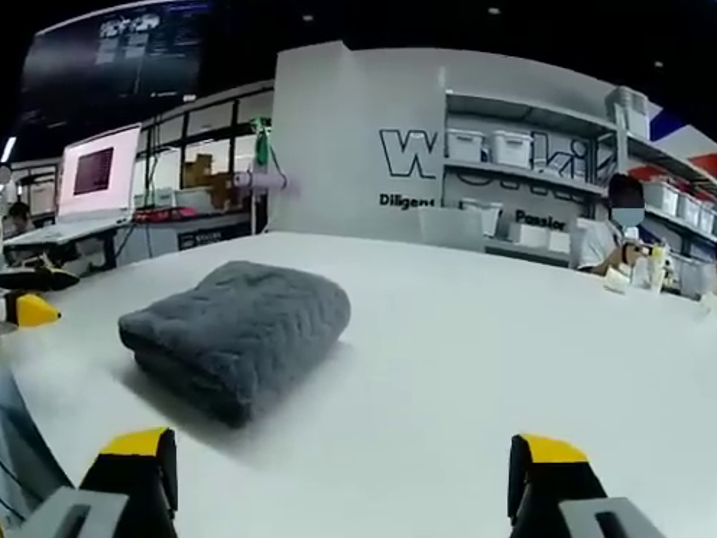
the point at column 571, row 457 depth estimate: 6.7 centimetres
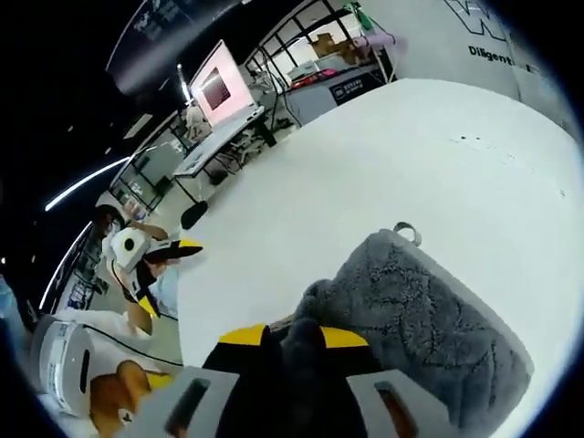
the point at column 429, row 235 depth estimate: 16.8 centimetres
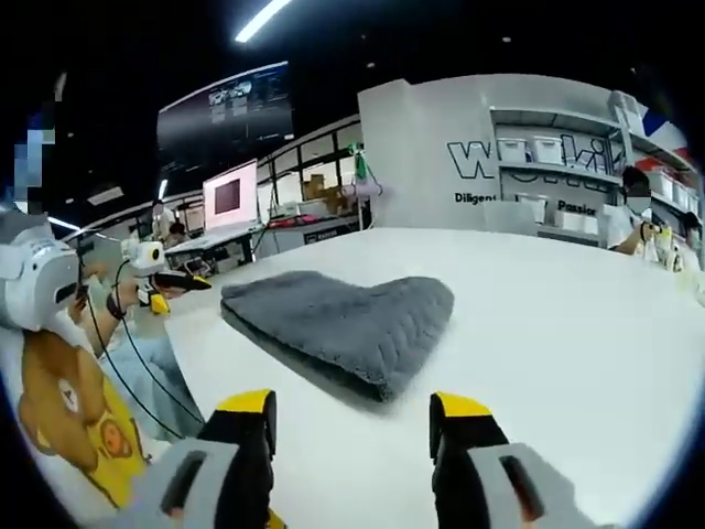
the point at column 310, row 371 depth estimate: 23.1 centimetres
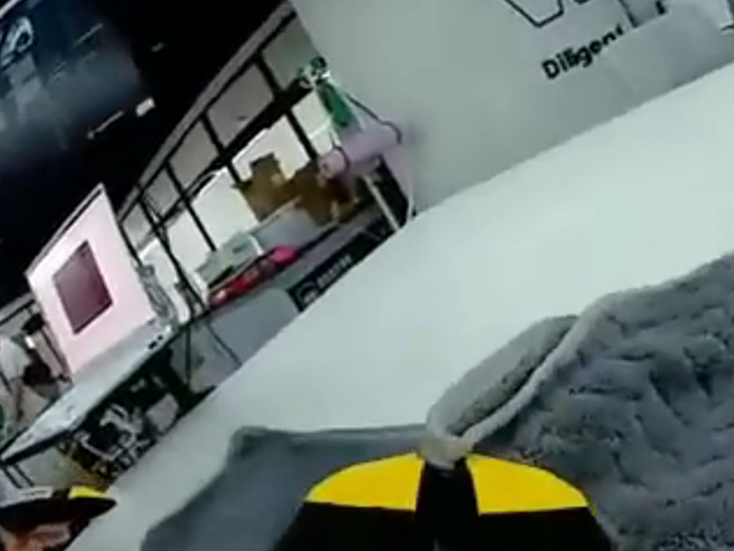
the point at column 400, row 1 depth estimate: 256.0 centimetres
